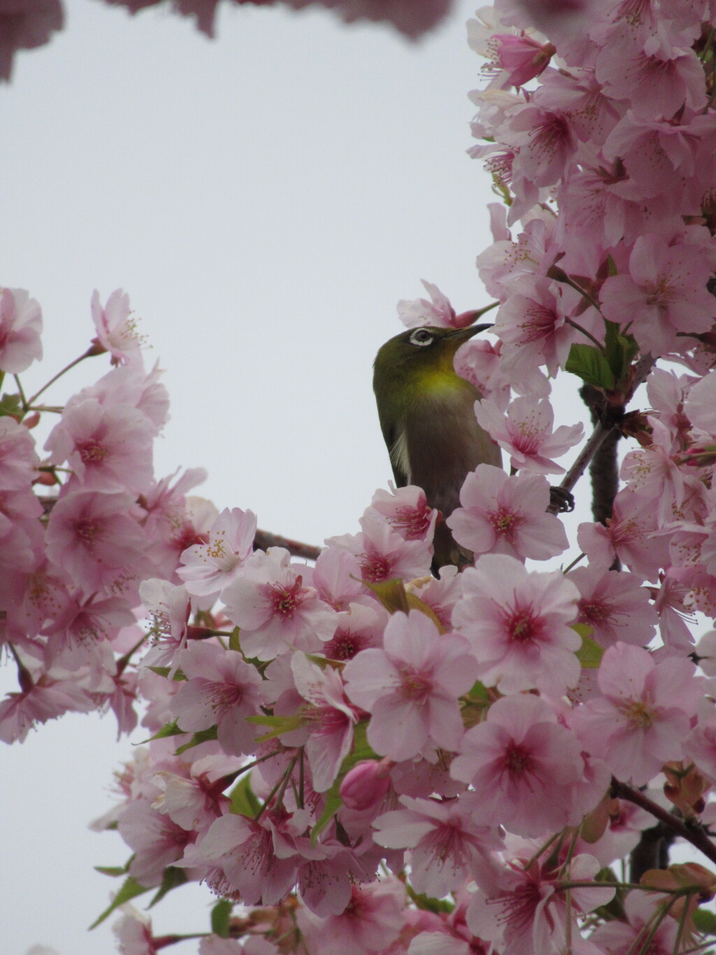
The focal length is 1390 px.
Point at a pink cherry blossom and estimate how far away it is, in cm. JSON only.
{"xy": [412, 687], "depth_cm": 43.1}
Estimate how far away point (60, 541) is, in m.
0.540
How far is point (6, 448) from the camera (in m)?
0.535
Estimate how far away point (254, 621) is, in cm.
46.7
